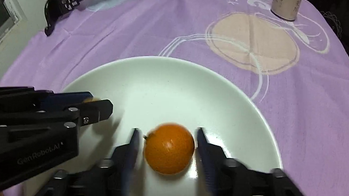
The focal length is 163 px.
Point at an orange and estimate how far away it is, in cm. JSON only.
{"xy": [169, 147], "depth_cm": 10.1}
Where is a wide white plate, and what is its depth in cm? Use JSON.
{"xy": [171, 77], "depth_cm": 17.1}
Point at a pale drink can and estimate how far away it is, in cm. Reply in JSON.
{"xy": [287, 2], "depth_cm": 22.7}
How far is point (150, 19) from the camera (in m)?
0.293
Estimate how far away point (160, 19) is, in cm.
28.8
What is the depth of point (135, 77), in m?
0.179
